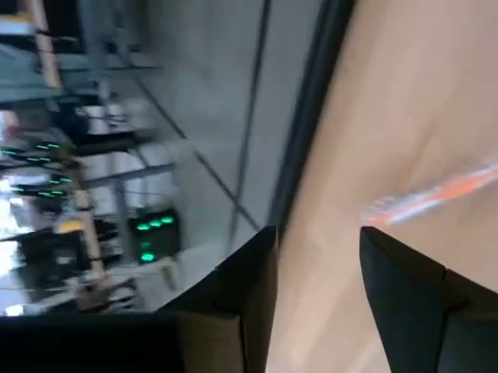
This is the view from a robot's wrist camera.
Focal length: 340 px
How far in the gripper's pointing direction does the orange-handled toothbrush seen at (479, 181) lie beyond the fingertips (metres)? 0.103 m from the fingertips.
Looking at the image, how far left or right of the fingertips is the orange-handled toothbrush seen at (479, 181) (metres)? I'd say 0.108 m to the right.
